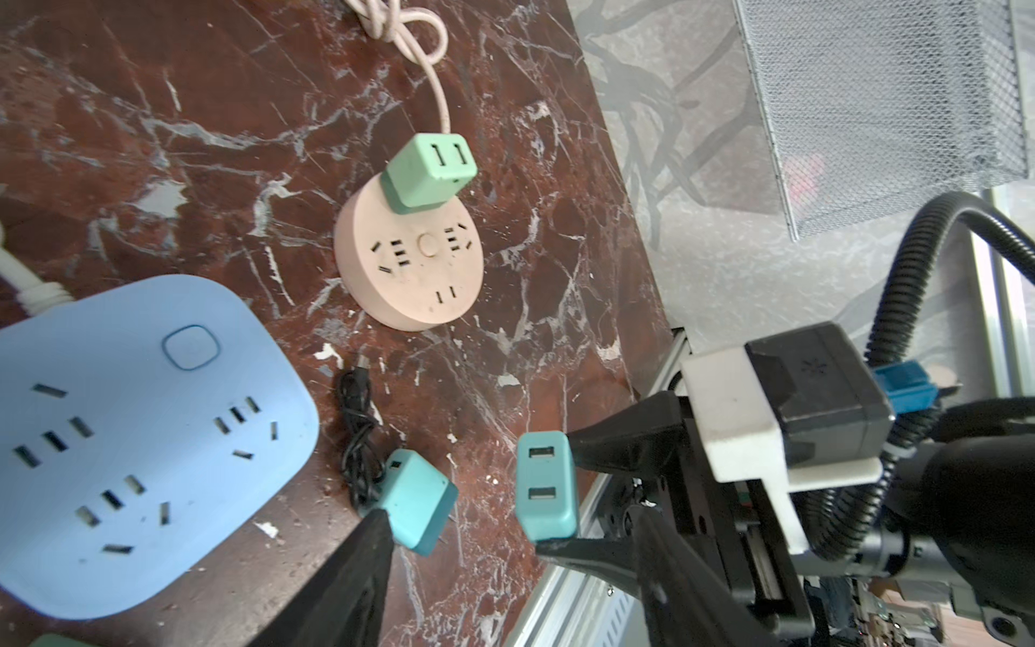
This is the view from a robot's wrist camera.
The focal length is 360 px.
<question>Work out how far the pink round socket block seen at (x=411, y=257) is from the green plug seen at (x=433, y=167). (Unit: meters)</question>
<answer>About 0.058 meters</answer>
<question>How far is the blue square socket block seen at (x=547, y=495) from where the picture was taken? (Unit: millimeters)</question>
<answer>About 165 millimeters</answer>
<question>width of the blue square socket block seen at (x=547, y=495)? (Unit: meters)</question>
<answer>About 0.027 meters</answer>
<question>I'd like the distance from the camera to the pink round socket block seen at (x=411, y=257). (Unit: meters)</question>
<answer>About 0.236 meters</answer>
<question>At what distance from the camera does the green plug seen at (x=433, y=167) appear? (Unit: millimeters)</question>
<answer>About 200 millimeters</answer>
